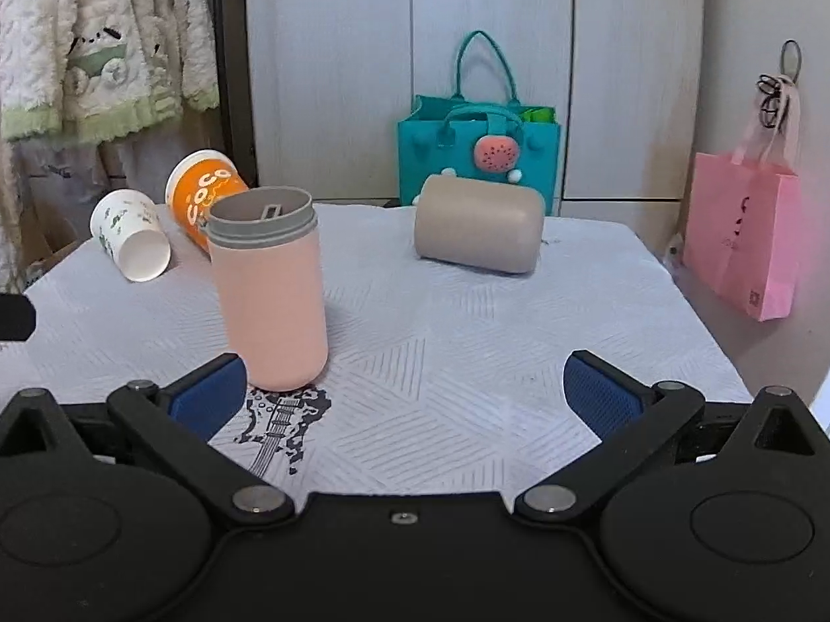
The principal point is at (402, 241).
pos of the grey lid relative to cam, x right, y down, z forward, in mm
-86, -10, 238

